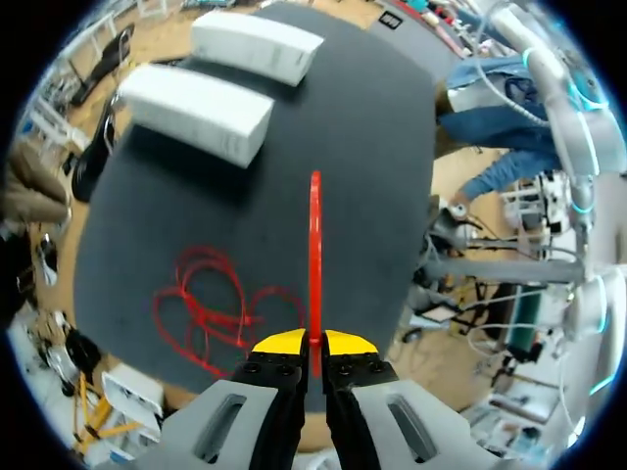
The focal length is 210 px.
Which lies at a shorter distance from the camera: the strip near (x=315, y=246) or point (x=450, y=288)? strip near (x=315, y=246)
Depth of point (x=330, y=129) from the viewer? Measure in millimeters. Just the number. 369
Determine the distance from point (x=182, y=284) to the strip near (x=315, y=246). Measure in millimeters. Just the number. 270
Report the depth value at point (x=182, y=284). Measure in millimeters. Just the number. 268
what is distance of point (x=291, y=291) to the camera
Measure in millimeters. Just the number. 331
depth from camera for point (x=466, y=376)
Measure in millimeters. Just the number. 1236
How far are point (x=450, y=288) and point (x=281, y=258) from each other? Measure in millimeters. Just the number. 1338
